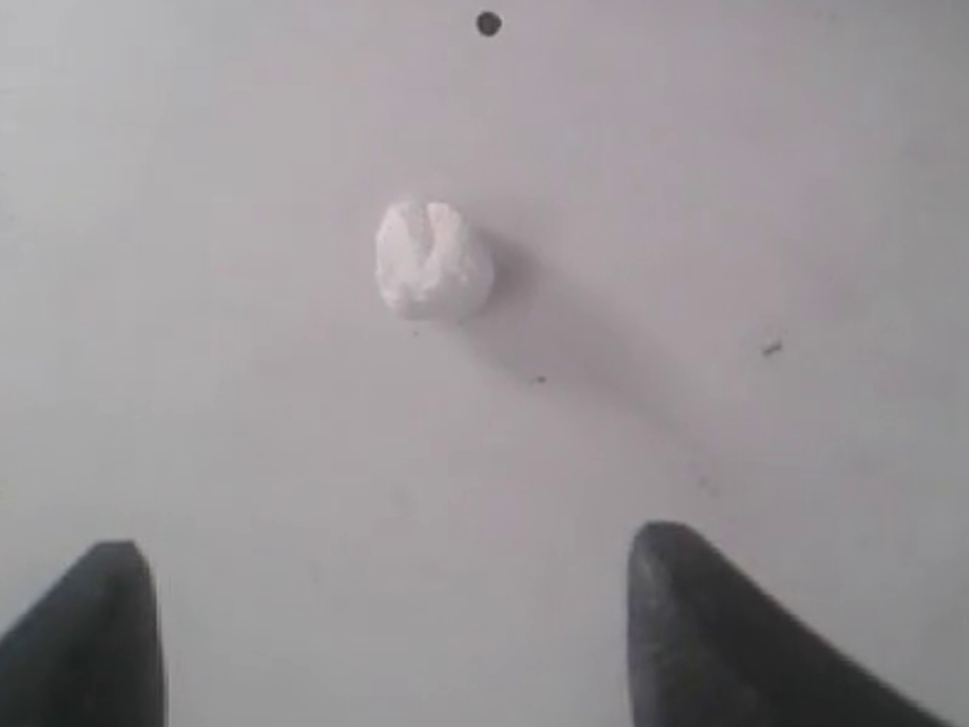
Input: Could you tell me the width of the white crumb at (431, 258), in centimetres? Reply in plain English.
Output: To fit around the white crumb at (431, 258), the fingers should spread 2.0 centimetres.
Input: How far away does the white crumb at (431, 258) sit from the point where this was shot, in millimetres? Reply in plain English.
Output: In this image, the depth of the white crumb at (431, 258) is roughly 201 millimetres.
